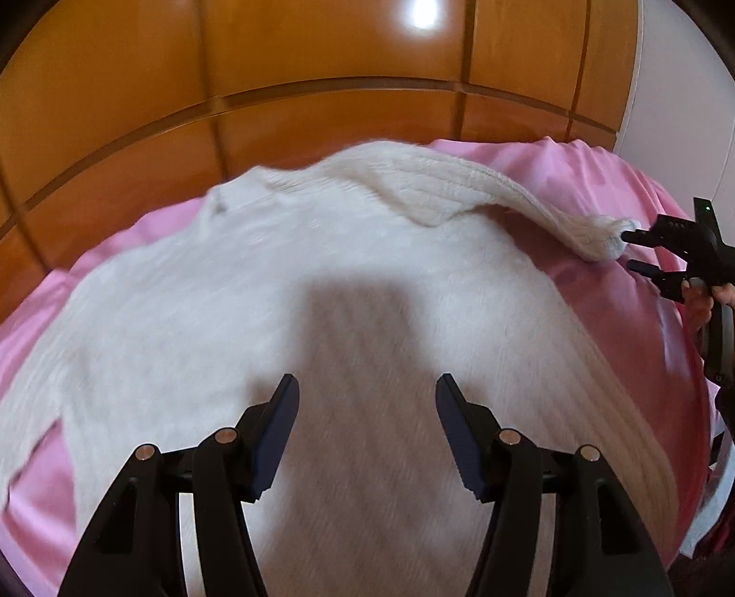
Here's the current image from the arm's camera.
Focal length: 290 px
- Range to the wooden panelled wall at pixel [317, 77]? Answer in a sentence.
- Relative to the camera, the wooden panelled wall at pixel [317, 77] sits at a depth of 314 mm.
- Range to the white knitted sweater at pixel [281, 295]? Answer in a sentence.
- Relative to the camera, the white knitted sweater at pixel [281, 295] sits at a depth of 216 mm.
- Range to pixel [325, 557]? Answer in a sentence.
- Relative to the camera, pixel [325, 557] sits at a depth of 100 mm.
- Range to pixel [313, 337]? Answer in a sentence.
- Relative to the camera, pixel [313, 337] sits at a depth of 192 mm.
- Range to pixel [567, 138]? Answer in a sentence.
- Relative to the camera, pixel [567, 138] sits at a depth of 532 mm.
- Range to pixel [386, 64]? Answer in a sentence.
- Relative to the camera, pixel [386, 64] sits at a depth of 327 mm.
- Out of pixel [275, 362] and pixel [315, 526], which is closer in? Answer in a sentence.
- Between pixel [275, 362] and pixel [315, 526], the one more in the foreground is pixel [315, 526].
